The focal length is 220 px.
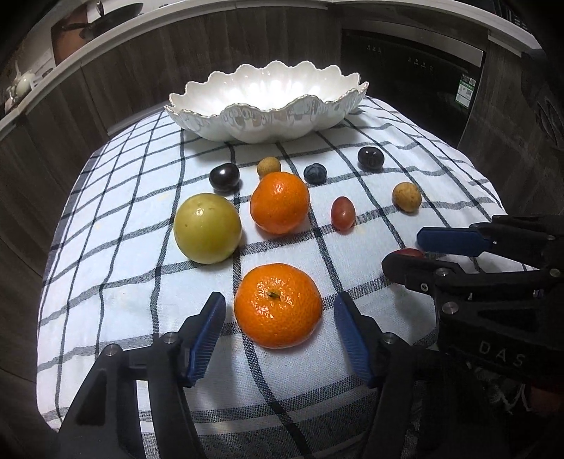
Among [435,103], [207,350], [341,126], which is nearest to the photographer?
[207,350]

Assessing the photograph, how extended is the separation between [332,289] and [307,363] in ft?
0.16

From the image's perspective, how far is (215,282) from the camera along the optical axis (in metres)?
0.14

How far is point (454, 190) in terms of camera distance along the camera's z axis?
0.17 metres

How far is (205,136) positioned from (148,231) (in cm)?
12.2

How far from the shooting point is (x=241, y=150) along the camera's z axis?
0.790 ft

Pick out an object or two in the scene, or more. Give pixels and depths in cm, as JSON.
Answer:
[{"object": "checked cloth", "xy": [116, 247], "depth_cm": 16.5}, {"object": "yellow-green round fruit", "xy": [207, 228], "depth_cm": 12.6}, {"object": "red grape", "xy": [342, 212], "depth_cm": 15.3}, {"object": "blueberry", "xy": [314, 173], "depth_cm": 18.9}, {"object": "white scalloped bowl", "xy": [264, 121], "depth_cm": 18.4}]

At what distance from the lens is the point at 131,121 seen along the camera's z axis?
23.66 inches

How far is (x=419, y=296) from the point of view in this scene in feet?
0.40

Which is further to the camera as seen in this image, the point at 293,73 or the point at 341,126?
the point at 293,73

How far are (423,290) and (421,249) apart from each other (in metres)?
0.07

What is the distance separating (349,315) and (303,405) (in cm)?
5.7

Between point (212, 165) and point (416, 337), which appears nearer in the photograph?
point (416, 337)

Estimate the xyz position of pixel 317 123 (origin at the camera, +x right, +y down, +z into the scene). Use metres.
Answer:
(0.042, -0.125, 0.207)

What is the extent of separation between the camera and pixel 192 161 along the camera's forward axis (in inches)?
9.32

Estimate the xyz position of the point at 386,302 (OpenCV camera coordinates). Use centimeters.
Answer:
(6.9, 4.0, 12.3)

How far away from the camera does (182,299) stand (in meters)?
0.14

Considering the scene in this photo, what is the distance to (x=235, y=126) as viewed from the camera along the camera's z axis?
18.8cm
